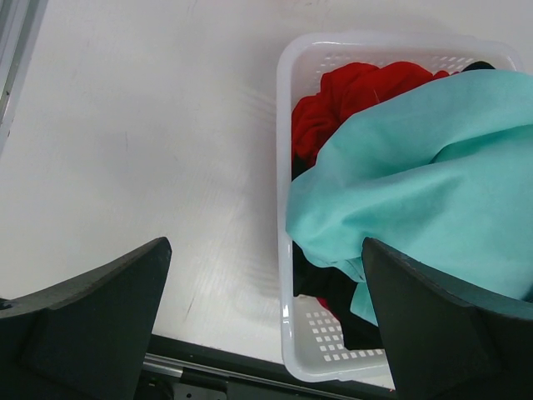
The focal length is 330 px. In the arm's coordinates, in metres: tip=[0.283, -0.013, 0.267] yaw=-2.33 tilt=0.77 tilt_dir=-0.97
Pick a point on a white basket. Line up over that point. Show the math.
White basket: pixel (315, 356)
Spot straight below the gripper: (226, 190)
Error right in the image ≈ 0.086 m
Error up in the image ≈ -0.173 m
Image right, in the arm's axes = (cos(yaw), sin(yaw)) = (cos(-2.33), sin(-2.33)) = (-0.688, -0.725)
Image up, in the arm's axes = (-sin(yaw), cos(yaw)) = (0.725, -0.688)
Move = error right · image right + error up · image up = 0.086 · (-0.688, -0.725) + (-0.173) · (0.725, -0.688) = (-0.185, 0.057) m
New position = tip + move = (0.283, -0.013) + (-0.185, 0.057) = (0.098, 0.044) m
Length of the move = √((-0.185)² + 0.057²) = 0.194 m
Lined up before moving (within 0.02 m)? 0.194 ≥ 0.02, so no
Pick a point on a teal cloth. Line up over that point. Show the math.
Teal cloth: pixel (426, 172)
Spot straight below the gripper: (226, 190)
Error right in the image ≈ 0.132 m
Error up in the image ≈ 0.028 m
Image right, in the arm's axes = (cos(yaw), sin(yaw)) = (cos(-2.33), sin(-2.33)) = (-0.688, -0.725)
Image up, in the arm's axes = (-sin(yaw), cos(yaw)) = (0.725, -0.688)
Move = error right · image right + error up · image up = 0.132 · (-0.688, -0.725) + 0.028 · (0.725, -0.688) = (-0.071, -0.115) m
New position = tip + move = (0.283, -0.013) + (-0.071, -0.115) = (0.212, -0.128) m
Length of the move = √((-0.071)² + (-0.115)²) = 0.135 m
Lined up before moving (within 0.02 m)? 0.135 ≥ 0.02, so no
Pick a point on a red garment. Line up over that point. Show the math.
Red garment: pixel (356, 87)
Spot straight below the gripper: (226, 190)
Error right in the image ≈ 0.117 m
Error up in the image ≈ 0.105 m
Image right, in the arm's axes = (cos(yaw), sin(yaw)) = (cos(-2.33), sin(-2.33)) = (-0.688, -0.725)
Image up, in the arm's axes = (-sin(yaw), cos(yaw)) = (0.725, -0.688)
Move = error right · image right + error up · image up = 0.117 · (-0.688, -0.725) + 0.105 · (0.725, -0.688) = (-0.004, -0.157) m
New position = tip + move = (0.283, -0.013) + (-0.004, -0.157) = (0.279, -0.170) m
Length of the move = √((-0.004)² + (-0.157)²) = 0.157 m
Lined up before moving (within 0.02 m)? 0.157 ≥ 0.02, so no
